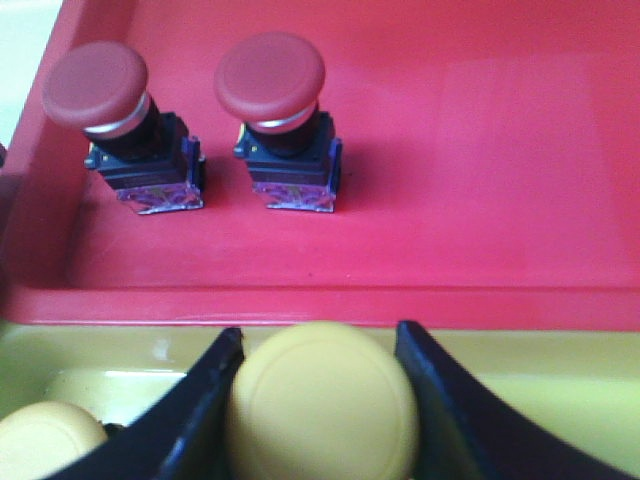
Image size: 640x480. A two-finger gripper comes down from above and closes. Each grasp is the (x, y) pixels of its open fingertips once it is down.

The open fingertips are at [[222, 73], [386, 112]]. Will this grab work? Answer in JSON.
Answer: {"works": true}

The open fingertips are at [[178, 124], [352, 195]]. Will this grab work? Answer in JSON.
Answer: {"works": false, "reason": "blocked"}

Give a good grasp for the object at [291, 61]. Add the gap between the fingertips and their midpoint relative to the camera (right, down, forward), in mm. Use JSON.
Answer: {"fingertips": [[205, 141], [357, 107]], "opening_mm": 62, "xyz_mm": [-14, -41, 196]}

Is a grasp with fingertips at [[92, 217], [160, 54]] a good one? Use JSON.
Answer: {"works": true}

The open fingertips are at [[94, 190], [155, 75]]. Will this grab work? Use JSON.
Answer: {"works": true}

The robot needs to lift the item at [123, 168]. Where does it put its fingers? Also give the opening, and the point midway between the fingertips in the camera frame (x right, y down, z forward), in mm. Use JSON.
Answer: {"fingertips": [[58, 170], [192, 93]], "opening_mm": 61, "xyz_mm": [-77, -40, 201]}

